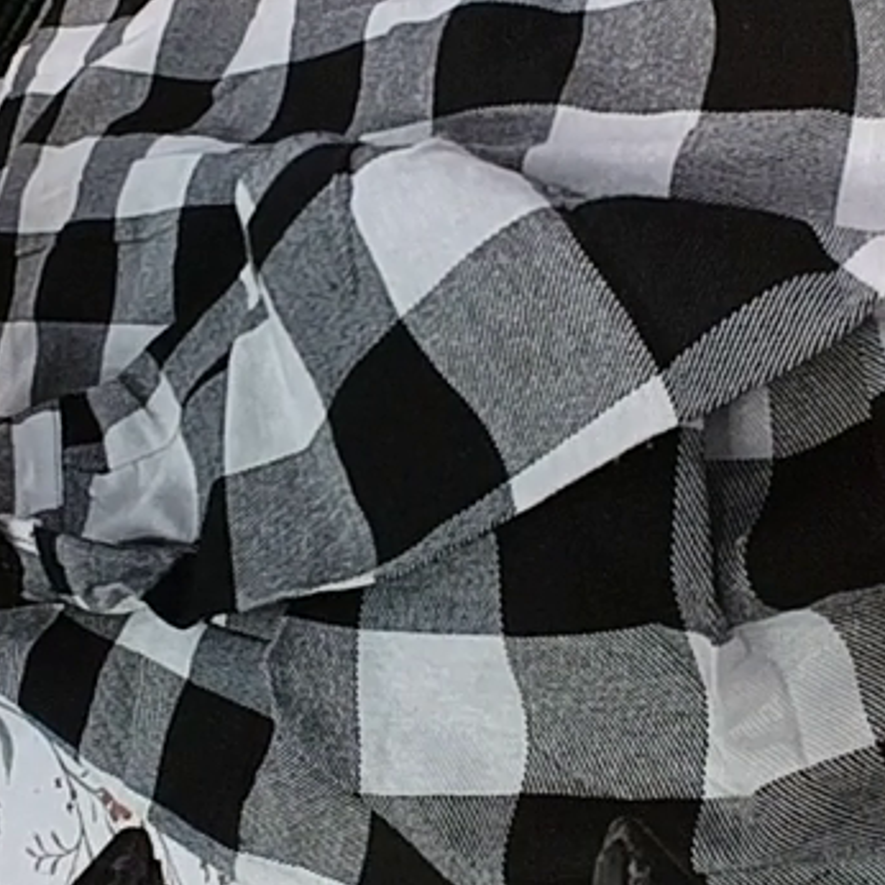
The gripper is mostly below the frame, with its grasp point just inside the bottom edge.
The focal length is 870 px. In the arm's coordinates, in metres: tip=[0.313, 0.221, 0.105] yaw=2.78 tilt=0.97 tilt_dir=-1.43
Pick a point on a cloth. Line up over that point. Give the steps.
Cloth: pixel (546, 315)
Where the gripper would land: (621, 801)
Error right in the picture: about 0.009 m (measured in the arm's xy plane; from this camera angle, the point appears left of the landing spot)
Error up in the picture: about 0.087 m
Picture right, in the arm's axes = (cos(yaw), sin(yaw)) = (cos(2.78), sin(2.78)) = (-0.935, 0.354)
Picture up, in the arm's axes = (-sin(yaw), cos(yaw)) = (-0.354, -0.935)
Move = error right * picture right + error up * picture up = 0.009 * (-0.935, 0.354) + 0.087 * (-0.354, -0.935) = (-0.039, -0.078) m
Goal = tip + move = (0.313, 0.221) + (-0.039, -0.078) = (0.274, 0.143) m
Distance to move = sqrt((-0.039)^2 + (-0.078)^2) = 0.087 m
Already lined up (within 0.02 m)? 0.087 >= 0.02, so no
